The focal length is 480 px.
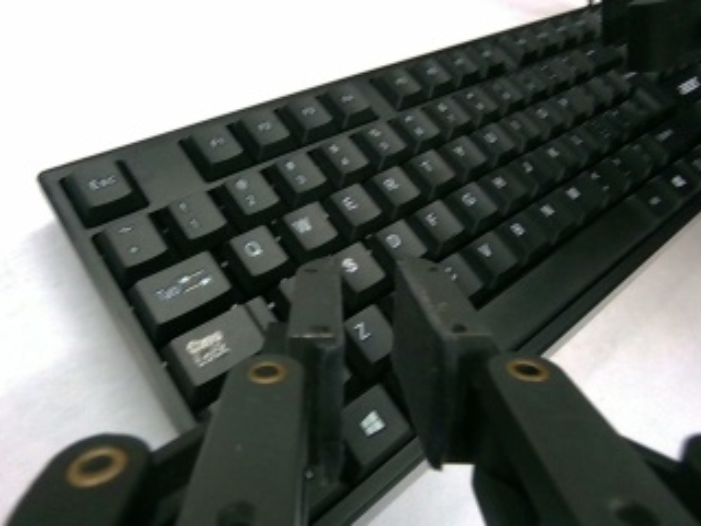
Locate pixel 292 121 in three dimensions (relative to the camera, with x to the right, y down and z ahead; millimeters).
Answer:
(-21, -51, 170)

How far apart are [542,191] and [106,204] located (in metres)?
0.159

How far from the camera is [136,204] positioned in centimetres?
13.8

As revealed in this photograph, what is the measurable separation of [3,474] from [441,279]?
114 mm

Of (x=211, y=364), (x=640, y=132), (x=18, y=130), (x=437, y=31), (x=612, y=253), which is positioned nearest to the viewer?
(x=211, y=364)

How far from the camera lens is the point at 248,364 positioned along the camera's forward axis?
0.071 meters

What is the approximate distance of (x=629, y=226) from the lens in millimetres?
196

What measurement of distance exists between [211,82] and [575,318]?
6.74 inches

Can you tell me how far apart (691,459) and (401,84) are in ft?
0.558

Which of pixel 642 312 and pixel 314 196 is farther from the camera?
pixel 642 312

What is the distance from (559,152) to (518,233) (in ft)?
0.182

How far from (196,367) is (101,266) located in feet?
0.130

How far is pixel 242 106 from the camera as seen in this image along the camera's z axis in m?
0.198

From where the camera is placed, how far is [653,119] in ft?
0.800

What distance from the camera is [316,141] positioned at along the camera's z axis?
173mm

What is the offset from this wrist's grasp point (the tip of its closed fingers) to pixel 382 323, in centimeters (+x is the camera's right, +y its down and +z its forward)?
(0.5, 1.0, 2.6)

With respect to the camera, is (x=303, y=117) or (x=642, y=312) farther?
(x=642, y=312)

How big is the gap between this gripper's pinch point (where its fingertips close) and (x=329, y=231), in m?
0.041

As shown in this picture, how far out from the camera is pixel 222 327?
12.5 centimetres

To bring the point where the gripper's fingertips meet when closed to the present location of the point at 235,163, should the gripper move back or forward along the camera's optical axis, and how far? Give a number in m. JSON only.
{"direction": "forward", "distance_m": 0.040}

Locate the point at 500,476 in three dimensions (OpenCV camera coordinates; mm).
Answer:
(21, 30, 67)

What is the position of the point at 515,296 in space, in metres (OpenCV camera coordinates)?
(0.055, 0.011, 0.161)

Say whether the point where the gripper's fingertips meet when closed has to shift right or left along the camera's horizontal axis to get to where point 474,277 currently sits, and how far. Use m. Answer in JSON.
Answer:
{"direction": "right", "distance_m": 0.036}

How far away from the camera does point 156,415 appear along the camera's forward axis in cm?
12.7

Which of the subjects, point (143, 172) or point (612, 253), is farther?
point (612, 253)

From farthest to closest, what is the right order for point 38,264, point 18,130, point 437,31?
1. point 437,31
2. point 18,130
3. point 38,264

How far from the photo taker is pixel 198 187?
0.148 metres
